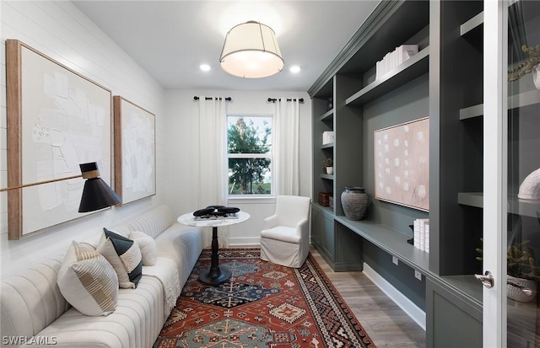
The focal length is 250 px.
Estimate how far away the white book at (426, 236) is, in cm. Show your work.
Opposite edges: (427, 219), (426, 252)
Actual span ≈ 25.3 cm
Span in the image = √((427 - 426)² + (252 - 219)²) = 33 px
Depth = focal length · actual span / span in the image = 250 · 25.3 / 33 = 191.7 cm
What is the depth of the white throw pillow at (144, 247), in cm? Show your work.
Opposite edges: (135, 231), (153, 265)
Actual span ≈ 36.2 cm
Span in the image = √((153 - 135)² + (265 - 231)²) = 38 px
Depth = focal length · actual span / span in the image = 250 · 36.2 / 38 = 238.2 cm
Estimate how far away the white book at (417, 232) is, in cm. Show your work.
Opposite edges: (417, 218), (417, 248)
Actual span ≈ 23.8 cm
Span in the image = 248 - 218 = 30 px
Depth = focal length · actual span / span in the image = 250 · 23.8 / 30 = 198.3 cm
